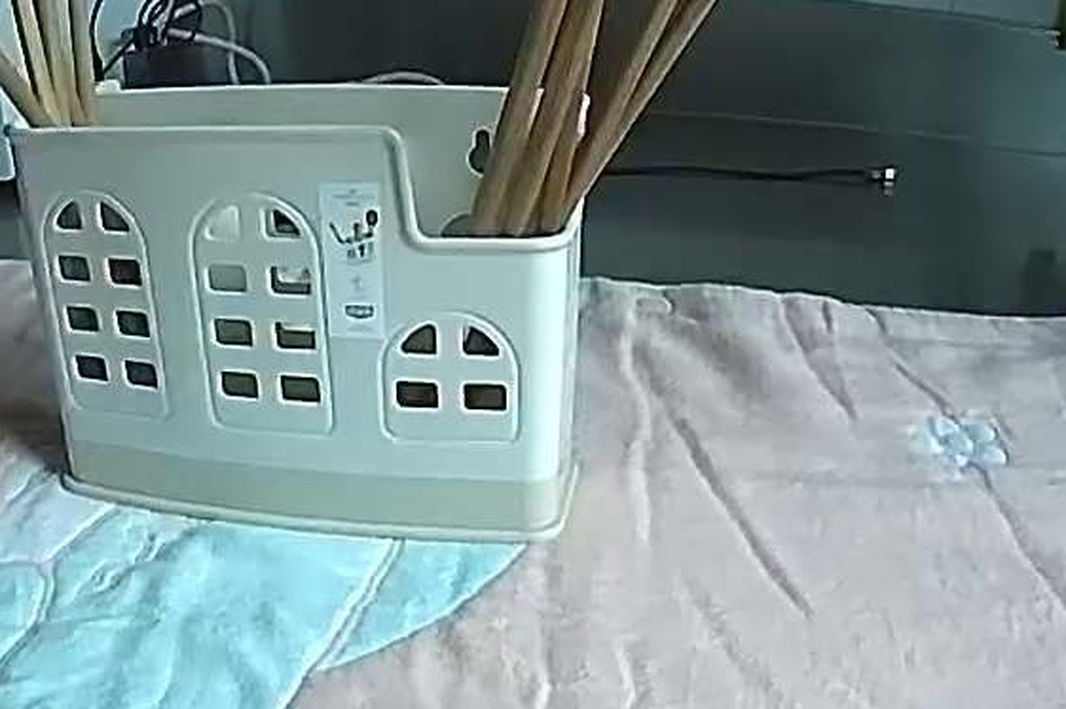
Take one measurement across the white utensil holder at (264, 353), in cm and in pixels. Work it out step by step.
Physical size ≈ 15.6 cm
Opposite edges: (296, 86), (296, 526)
Size in the image = 526 - 86 = 440 px
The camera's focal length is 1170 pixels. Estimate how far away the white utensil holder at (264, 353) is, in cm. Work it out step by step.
Depth = focal length × physical size / size in the image = 1170 × 15.6 / 440 = 41.5 cm
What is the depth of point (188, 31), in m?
0.906
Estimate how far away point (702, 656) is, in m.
0.343
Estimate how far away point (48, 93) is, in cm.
38.6
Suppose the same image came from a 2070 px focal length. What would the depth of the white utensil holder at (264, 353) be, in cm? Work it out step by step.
Depth = focal length × physical size / size in the image = 2070 × 15.6 / 440 = 73.4 cm
